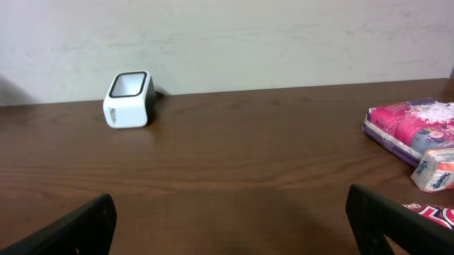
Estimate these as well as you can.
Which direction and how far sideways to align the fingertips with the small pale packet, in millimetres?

Right 252 mm.

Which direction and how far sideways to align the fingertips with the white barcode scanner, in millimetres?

Left 193 mm.

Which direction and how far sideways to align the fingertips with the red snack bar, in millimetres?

Right 225 mm.

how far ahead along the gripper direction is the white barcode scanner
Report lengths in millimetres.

368 mm.

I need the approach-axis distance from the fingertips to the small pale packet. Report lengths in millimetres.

157 mm.

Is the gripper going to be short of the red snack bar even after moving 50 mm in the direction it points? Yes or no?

Yes.

